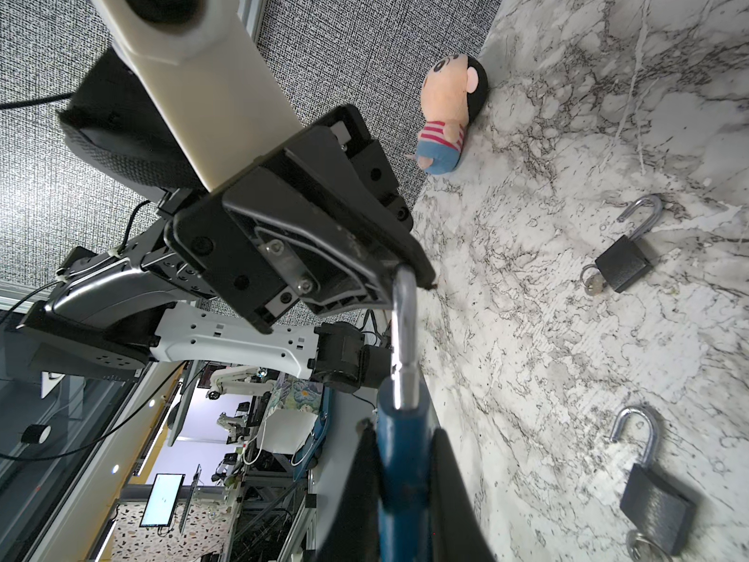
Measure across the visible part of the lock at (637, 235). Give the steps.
True span ≈ 7.0 cm
Endpoints: (611, 287), (658, 196)
Span in pixels = √((658 - 611)² + (287 - 196)²) = 102 px
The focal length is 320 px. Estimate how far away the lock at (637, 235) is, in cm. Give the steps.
Depth = focal length × true span / span in pixels = 320 × 7.0 / 102 = 22.0 cm
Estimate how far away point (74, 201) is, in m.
0.60
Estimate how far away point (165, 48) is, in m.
0.10
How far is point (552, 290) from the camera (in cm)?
29.6
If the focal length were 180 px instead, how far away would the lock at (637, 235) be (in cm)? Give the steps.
Depth = focal length × true span / span in pixels = 180 × 7.0 / 102 = 12.4 cm
